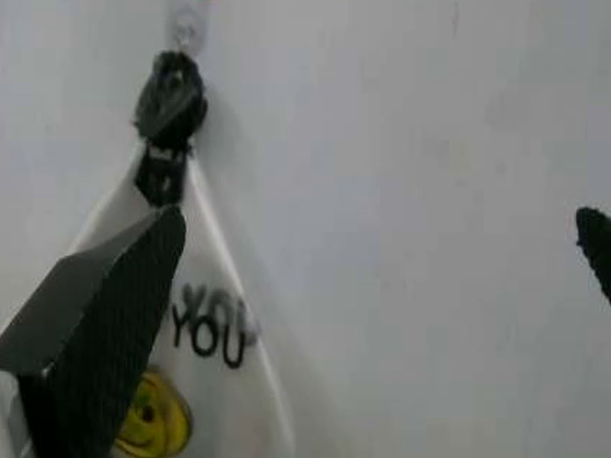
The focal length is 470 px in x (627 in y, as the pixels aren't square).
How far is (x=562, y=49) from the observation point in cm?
45.9

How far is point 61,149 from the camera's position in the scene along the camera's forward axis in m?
0.482

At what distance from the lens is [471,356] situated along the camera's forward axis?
0.481m

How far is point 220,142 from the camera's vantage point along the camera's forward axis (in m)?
0.475

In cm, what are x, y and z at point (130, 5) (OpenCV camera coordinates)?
(-17.3, -16.6, 47.0)

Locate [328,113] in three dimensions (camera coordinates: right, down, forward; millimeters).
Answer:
(23, -87, 470)

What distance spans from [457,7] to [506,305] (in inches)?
9.14

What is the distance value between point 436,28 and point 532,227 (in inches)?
7.11

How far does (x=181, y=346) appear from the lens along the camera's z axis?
45.9 cm

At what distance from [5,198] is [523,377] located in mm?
548

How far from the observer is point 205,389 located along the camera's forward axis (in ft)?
1.485

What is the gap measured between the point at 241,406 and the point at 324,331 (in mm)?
99

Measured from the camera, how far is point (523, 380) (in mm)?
482

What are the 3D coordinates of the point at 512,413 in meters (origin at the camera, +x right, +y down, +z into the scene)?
(0.216, 0.145, 0.484)

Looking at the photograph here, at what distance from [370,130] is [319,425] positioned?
0.762 ft

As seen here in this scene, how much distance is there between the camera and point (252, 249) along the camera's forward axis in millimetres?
481

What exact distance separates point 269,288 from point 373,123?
16.3cm

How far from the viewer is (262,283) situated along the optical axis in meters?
0.483
